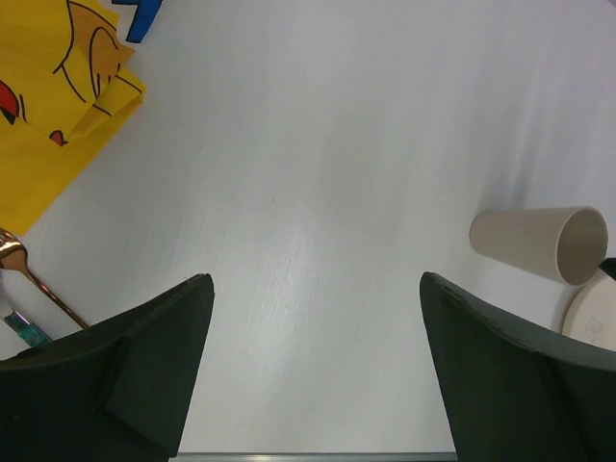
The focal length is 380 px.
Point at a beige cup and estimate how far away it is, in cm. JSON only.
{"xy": [572, 240], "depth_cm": 43.8}
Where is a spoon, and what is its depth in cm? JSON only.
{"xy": [13, 254], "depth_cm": 30.4}
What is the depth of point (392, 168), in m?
0.437
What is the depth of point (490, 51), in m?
0.474
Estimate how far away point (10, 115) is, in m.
0.291
